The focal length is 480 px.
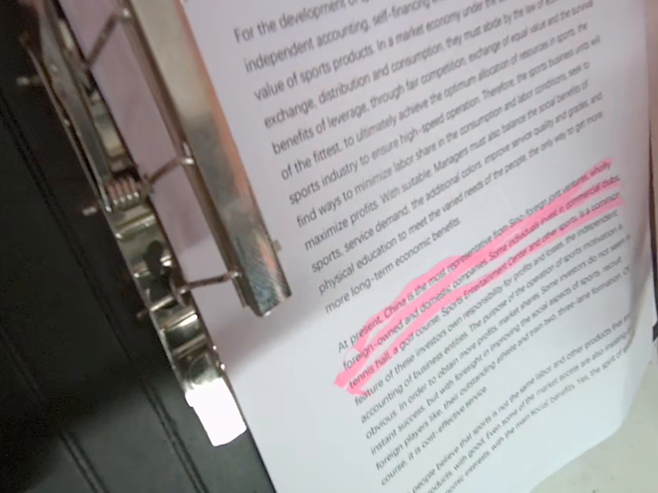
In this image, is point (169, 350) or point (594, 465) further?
point (594, 465)

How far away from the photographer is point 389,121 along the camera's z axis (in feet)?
0.480

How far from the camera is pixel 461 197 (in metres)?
0.167

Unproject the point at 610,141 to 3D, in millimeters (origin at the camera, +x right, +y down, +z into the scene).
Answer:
(117, -41, 210)

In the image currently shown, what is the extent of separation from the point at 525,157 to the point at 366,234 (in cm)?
7.8

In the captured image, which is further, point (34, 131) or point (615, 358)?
point (615, 358)

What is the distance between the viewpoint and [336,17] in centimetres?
13.2

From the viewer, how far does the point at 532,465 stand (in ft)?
0.692

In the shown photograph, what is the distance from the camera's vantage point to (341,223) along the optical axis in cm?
14.0

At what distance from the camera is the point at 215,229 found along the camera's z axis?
0.092 meters

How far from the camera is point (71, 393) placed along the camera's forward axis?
0.104m

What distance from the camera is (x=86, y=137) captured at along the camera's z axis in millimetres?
97

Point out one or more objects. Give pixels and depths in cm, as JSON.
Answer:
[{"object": "metal clip", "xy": [191, 120], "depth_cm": 8.6}]

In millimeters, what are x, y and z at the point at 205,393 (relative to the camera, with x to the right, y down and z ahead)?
(-33, 36, 122)

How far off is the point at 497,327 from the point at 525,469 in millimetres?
68

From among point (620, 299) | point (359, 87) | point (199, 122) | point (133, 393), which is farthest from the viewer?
point (620, 299)

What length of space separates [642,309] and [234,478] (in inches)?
8.72

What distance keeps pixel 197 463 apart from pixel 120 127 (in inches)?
3.24
